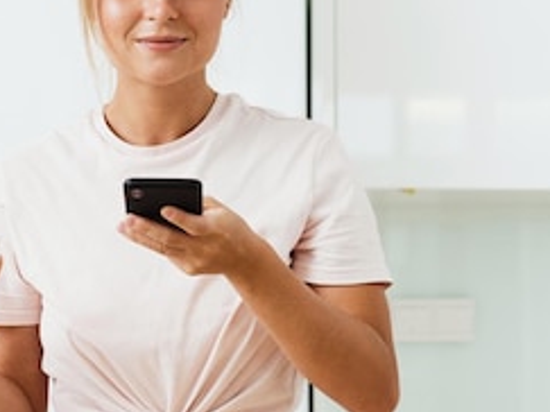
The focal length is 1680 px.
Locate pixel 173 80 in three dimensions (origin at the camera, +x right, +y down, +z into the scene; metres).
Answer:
(-0.11, -0.14, 1.86)

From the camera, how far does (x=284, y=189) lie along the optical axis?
192 centimetres

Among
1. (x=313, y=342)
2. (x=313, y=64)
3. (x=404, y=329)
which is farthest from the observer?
(x=404, y=329)

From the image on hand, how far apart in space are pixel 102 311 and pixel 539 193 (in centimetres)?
139

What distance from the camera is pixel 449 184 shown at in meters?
2.98

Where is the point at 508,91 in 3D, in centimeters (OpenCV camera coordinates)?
(41, -20, 298)

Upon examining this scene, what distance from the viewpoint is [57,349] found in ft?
6.24

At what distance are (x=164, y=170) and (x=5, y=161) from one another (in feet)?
0.62

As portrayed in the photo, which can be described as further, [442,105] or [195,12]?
[442,105]

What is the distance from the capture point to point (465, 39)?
2997 mm

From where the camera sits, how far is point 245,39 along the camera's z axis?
275 centimetres

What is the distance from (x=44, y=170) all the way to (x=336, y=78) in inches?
42.5

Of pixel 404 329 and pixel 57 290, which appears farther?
pixel 404 329

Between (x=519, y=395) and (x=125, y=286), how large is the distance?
1636mm

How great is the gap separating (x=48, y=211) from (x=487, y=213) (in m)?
1.59

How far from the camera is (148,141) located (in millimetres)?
1971

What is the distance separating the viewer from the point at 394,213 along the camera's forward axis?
335 centimetres

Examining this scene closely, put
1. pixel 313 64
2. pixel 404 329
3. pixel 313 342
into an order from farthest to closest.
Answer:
pixel 404 329
pixel 313 64
pixel 313 342

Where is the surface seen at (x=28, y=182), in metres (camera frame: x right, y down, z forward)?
(-0.29, -0.03, 1.96)

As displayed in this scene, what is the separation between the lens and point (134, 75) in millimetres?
1891

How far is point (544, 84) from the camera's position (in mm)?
2988

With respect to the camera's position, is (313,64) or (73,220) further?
(313,64)

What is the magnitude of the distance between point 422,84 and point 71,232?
1.18m
